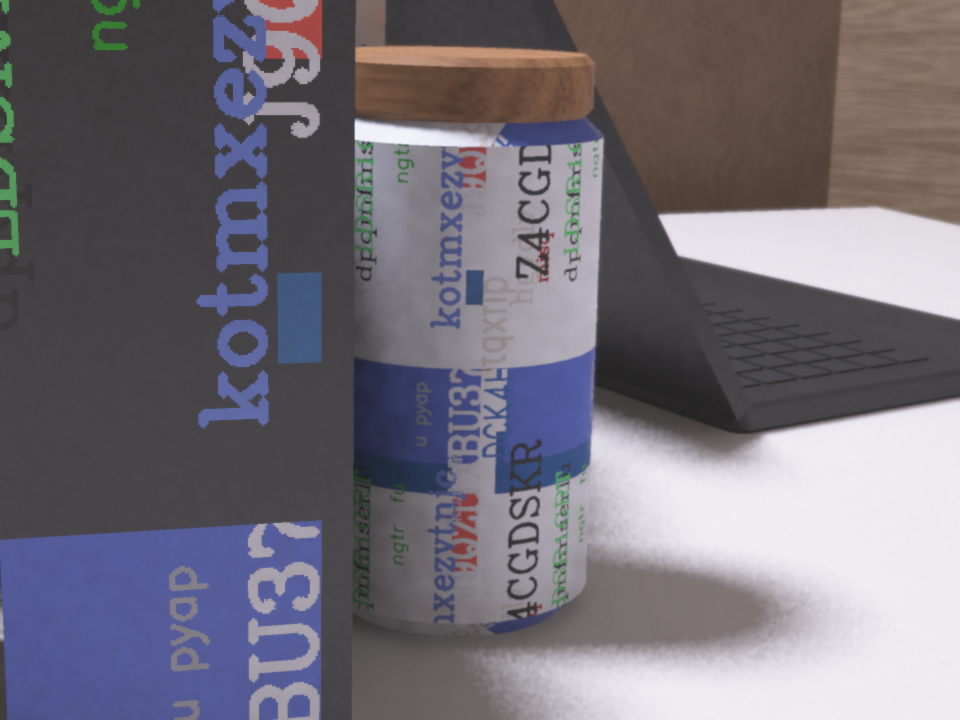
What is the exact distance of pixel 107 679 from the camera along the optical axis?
28.8 cm

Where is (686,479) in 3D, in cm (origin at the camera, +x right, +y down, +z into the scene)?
(6.9, 4.0, 54.9)

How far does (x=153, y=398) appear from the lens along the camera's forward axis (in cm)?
27.9

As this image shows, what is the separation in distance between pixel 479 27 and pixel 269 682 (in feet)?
1.004

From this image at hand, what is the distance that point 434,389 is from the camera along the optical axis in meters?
0.392

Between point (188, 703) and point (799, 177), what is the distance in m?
1.091

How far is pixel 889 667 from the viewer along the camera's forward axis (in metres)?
0.400

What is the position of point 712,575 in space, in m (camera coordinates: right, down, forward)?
(0.065, 0.061, 0.460)

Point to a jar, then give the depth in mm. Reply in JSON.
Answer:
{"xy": [473, 335], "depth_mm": 389}

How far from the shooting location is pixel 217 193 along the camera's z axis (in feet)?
0.897

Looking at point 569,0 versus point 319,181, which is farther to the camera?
point 569,0

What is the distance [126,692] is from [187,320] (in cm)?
6.8

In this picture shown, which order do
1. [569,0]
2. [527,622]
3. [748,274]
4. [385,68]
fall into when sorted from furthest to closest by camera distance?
[569,0]
[748,274]
[527,622]
[385,68]

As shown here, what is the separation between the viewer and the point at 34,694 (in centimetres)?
28.5

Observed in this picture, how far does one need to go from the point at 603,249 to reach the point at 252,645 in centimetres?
32.1

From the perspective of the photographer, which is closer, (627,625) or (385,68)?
(385,68)

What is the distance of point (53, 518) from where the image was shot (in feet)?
0.915

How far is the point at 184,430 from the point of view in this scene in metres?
0.281
